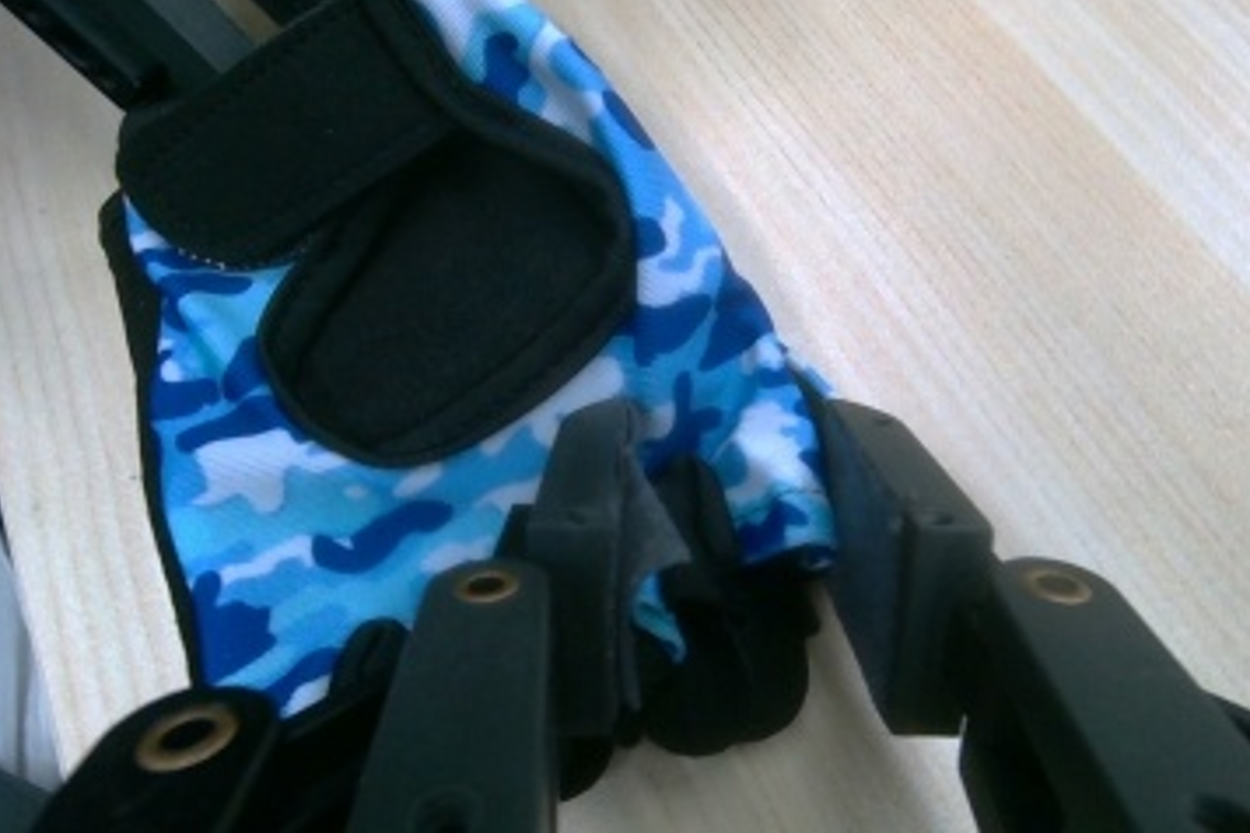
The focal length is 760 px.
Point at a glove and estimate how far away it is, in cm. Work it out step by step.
Location: (439, 309)
Edges: (145, 440), (773, 331)
Size in the image = sqrt((773 - 145)^2 + (440 - 331)^2) = 637 px
Actual size: about 7.4 cm
Distance = focal length * actual size / size in the image = 760 * 7.4 / 637 = 8.8 cm
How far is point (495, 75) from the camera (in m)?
0.089
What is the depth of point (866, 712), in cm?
10.3
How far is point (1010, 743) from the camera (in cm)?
6.3
